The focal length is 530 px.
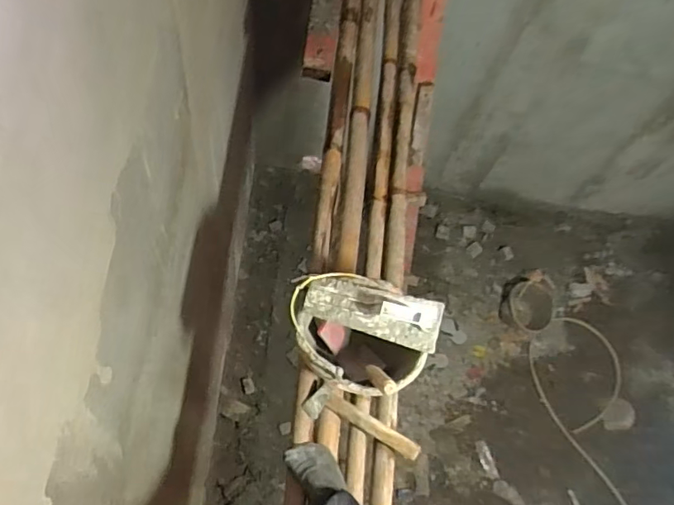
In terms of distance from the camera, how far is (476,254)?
275.7 centimetres

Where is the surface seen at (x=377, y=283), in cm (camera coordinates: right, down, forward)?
(8.2, 6.7, 113.8)

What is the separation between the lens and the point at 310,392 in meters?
1.214

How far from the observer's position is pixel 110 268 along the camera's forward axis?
80.2cm

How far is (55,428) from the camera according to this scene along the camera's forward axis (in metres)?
0.644

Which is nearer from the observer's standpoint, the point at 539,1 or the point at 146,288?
the point at 146,288

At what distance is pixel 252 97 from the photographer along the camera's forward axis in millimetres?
2078

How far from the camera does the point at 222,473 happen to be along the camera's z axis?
237.9 cm

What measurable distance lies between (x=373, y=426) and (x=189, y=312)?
848mm

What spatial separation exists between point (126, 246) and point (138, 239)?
0.219 feet

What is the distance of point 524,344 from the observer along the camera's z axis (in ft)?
8.576

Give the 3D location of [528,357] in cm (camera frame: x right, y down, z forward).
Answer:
(88.8, 50.0, 259.6)

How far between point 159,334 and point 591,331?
6.604 feet

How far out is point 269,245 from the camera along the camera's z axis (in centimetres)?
277.4

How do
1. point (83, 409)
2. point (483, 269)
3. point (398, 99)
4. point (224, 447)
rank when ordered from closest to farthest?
point (83, 409), point (398, 99), point (224, 447), point (483, 269)

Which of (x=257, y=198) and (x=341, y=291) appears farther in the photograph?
(x=257, y=198)

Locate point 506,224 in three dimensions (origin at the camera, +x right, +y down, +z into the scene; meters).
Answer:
(0.812, -0.126, 2.751)

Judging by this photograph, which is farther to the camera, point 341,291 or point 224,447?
point 224,447

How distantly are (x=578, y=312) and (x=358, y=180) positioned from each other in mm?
1563

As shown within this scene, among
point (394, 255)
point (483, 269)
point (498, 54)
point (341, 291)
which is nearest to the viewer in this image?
point (341, 291)

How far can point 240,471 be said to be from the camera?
235.2 cm

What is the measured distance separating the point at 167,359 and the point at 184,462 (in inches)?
27.57

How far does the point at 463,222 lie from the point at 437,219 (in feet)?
0.447
